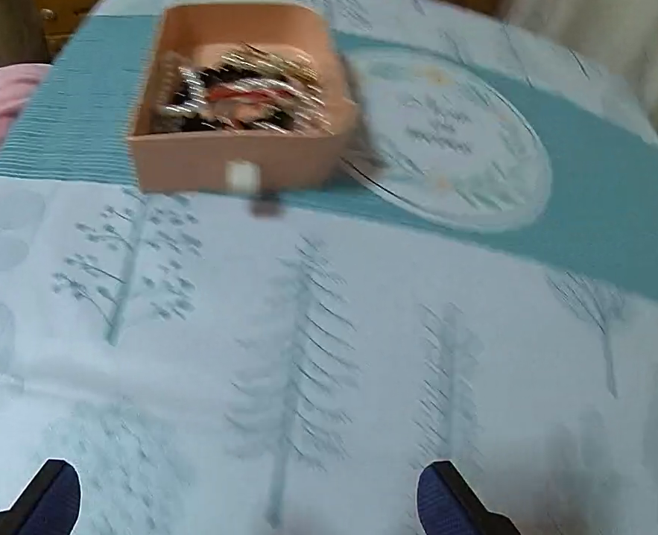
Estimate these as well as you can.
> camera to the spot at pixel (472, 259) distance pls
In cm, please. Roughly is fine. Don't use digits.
Twenty-nine centimetres
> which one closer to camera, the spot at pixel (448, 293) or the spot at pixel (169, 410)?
The spot at pixel (169, 410)
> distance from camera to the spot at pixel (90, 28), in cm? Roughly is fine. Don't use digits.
Thirty-seven centimetres
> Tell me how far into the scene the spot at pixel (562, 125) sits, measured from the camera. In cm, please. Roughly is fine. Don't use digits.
Forty centimetres
